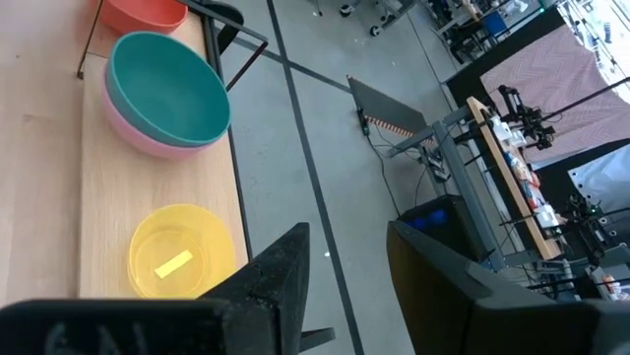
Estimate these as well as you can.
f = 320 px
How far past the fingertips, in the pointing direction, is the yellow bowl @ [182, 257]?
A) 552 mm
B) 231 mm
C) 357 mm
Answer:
B
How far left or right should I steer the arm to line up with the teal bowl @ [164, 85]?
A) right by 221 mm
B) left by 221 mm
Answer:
B
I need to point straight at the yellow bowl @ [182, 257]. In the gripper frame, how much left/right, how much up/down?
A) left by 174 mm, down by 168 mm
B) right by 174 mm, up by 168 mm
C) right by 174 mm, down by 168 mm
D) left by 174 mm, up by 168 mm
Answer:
A
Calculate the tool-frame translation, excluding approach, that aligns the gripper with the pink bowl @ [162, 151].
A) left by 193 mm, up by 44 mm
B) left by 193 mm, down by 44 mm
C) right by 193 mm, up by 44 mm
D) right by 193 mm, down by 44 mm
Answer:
B
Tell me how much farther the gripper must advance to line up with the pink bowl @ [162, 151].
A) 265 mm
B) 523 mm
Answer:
A
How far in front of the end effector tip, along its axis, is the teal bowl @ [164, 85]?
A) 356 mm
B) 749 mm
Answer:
A
